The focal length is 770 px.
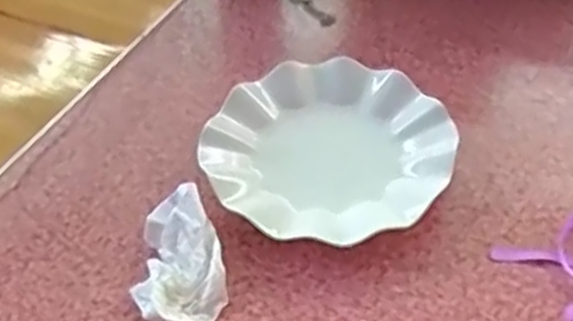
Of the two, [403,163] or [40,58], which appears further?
[40,58]

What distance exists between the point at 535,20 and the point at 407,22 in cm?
11.8

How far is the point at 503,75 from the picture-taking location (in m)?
0.649

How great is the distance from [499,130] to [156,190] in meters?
0.271

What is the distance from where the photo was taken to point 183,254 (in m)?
0.525

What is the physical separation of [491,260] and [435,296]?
5.0cm

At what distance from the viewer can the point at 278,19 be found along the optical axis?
2.330 ft

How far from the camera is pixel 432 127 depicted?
586 millimetres

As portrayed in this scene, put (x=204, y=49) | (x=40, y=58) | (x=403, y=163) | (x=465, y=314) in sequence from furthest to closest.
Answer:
(x=40, y=58) > (x=204, y=49) > (x=403, y=163) > (x=465, y=314)

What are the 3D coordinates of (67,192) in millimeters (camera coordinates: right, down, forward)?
(-162, 23, 582)

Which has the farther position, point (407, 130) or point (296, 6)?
point (296, 6)

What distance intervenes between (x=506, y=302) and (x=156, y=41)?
0.381 metres

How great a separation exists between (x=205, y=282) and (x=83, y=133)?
185mm

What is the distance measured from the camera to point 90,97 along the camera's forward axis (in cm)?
65.8

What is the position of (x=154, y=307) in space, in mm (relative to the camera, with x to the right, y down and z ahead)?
(-84, 94, 504)

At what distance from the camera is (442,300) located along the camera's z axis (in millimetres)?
507

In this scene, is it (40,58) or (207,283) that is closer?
(207,283)

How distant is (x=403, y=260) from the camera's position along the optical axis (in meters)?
0.528

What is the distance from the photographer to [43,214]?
0.567 m

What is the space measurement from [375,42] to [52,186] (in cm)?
30.1

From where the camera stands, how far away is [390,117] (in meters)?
0.602

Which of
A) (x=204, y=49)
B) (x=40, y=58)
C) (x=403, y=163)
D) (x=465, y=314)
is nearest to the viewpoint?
(x=465, y=314)

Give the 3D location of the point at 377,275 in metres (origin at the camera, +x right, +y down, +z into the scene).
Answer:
(0.062, 0.077, 0.522)
